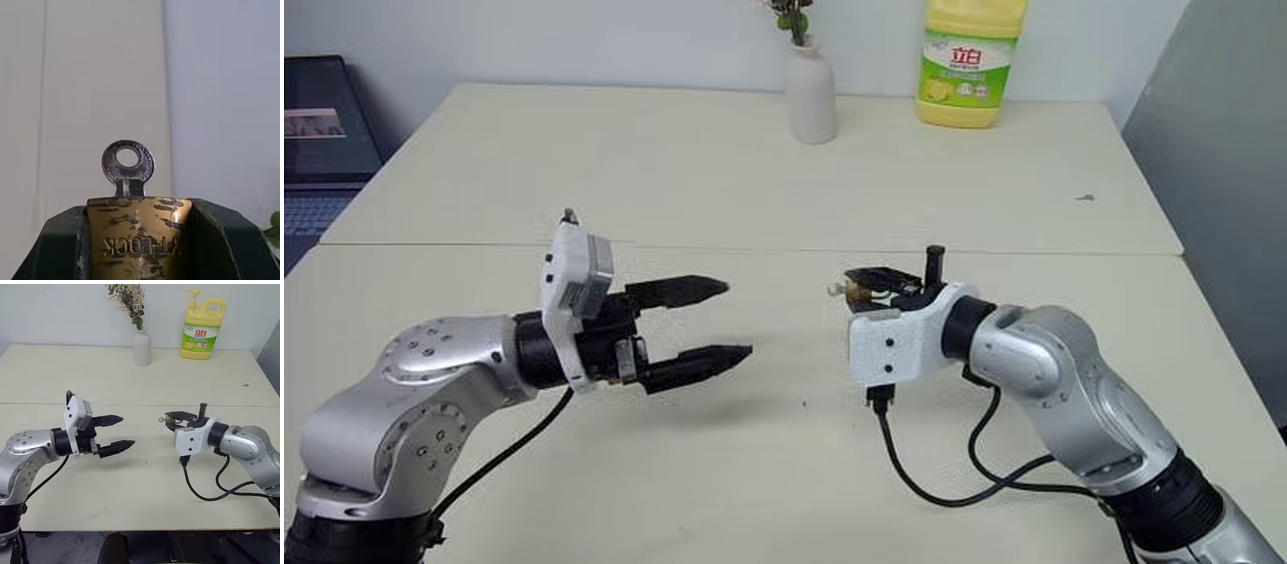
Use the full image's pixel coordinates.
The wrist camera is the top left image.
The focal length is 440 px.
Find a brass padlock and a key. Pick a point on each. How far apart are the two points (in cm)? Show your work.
Brass padlock: at (135, 250), depth ~ 9.1 cm
Key: at (128, 165), depth ~ 11.0 cm
Difference across the image ~ 1.8 cm
Depth difference = 11.0 - 9.1 = 1.9 cm
Distance = sqrt(difference across the image**2 + depth difference**2) = sqrt(1.8**2 + 1.9**2) = 2.6 cm
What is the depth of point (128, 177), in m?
0.11
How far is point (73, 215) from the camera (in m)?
0.09
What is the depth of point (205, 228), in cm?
8.7
